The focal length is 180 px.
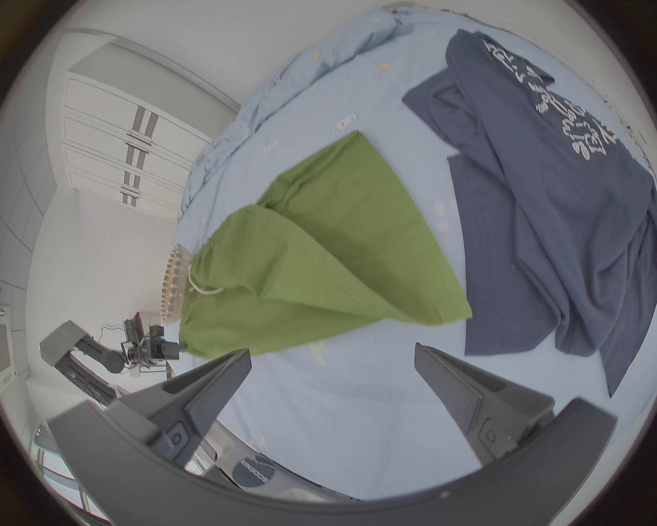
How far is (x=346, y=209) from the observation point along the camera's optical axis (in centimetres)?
20.1

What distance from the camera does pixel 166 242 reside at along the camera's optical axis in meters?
2.408

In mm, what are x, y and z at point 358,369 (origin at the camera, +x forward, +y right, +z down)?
(163, 31, 108)

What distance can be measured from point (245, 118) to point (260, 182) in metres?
0.429

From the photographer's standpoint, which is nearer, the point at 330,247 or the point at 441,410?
the point at 441,410

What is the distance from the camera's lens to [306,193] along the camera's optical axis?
253 millimetres

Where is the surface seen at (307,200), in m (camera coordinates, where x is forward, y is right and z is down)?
(0.246, -0.029, -0.090)

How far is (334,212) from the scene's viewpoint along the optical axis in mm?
212

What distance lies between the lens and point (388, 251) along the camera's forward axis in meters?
0.164

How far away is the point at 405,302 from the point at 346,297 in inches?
2.10

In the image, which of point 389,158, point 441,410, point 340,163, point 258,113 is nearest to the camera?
point 441,410

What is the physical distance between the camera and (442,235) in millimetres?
146

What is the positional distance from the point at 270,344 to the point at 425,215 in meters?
0.245

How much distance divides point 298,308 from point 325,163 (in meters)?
0.210

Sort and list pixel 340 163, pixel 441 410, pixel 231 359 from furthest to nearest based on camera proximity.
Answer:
pixel 340 163 → pixel 441 410 → pixel 231 359

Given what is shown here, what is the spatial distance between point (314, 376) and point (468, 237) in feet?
0.712

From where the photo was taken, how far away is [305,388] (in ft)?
0.626

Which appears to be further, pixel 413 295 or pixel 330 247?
pixel 330 247

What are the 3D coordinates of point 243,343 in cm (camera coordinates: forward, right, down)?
(24.4, -13.1, 12.4)

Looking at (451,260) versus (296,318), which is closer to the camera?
(451,260)

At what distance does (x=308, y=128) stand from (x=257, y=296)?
0.348 meters

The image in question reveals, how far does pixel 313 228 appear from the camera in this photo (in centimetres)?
22.5

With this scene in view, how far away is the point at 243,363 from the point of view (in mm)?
80
